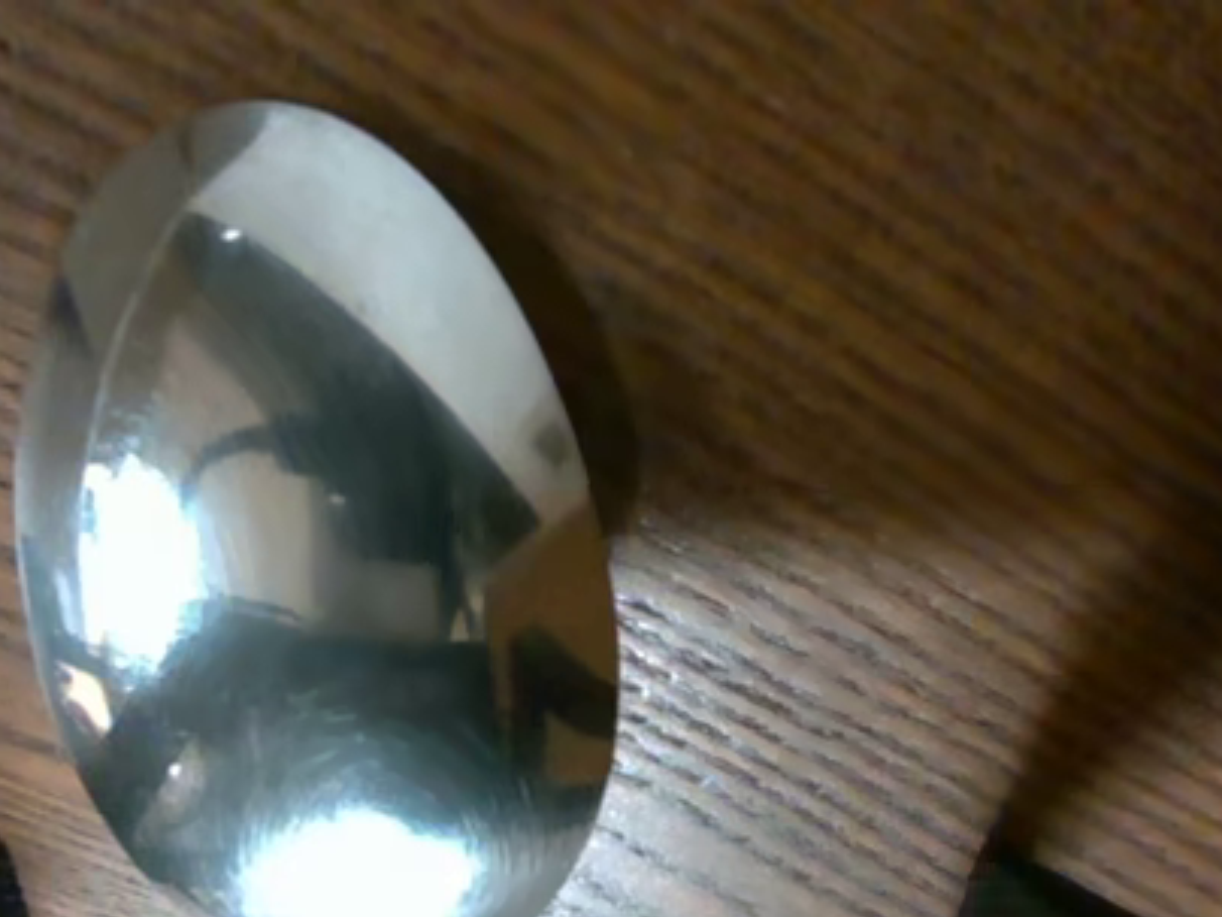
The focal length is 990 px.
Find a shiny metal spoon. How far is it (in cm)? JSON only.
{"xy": [316, 561], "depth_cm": 6.6}
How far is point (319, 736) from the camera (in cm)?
6.9
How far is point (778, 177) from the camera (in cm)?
6.4
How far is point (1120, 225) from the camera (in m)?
0.065
